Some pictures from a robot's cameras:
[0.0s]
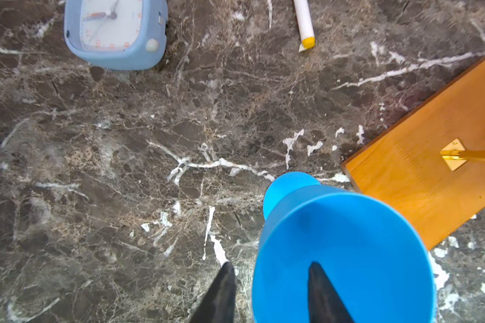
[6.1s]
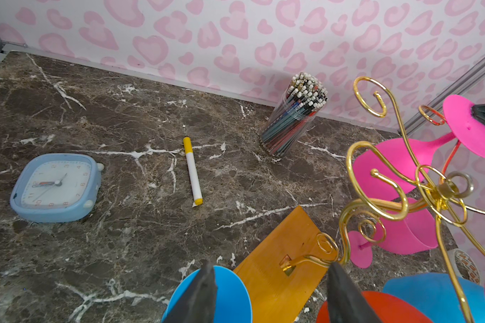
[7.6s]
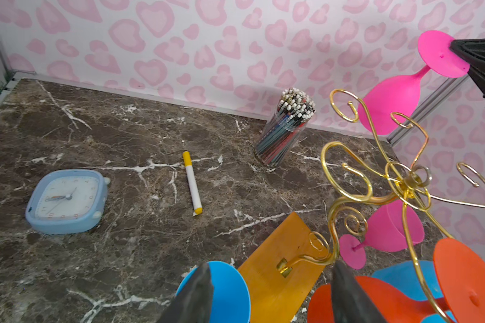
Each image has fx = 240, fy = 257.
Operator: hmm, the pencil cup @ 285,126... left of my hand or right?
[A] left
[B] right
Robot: B
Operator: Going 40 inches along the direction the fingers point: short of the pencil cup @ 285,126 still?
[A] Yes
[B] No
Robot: B
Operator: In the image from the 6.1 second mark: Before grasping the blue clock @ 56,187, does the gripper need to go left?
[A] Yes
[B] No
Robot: A
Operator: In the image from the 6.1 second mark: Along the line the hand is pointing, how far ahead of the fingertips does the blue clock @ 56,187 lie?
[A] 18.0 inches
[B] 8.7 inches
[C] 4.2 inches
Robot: B
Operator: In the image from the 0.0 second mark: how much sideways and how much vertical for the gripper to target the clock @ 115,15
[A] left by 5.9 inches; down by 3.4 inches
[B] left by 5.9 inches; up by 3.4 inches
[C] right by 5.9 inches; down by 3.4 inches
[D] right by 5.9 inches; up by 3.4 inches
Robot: B
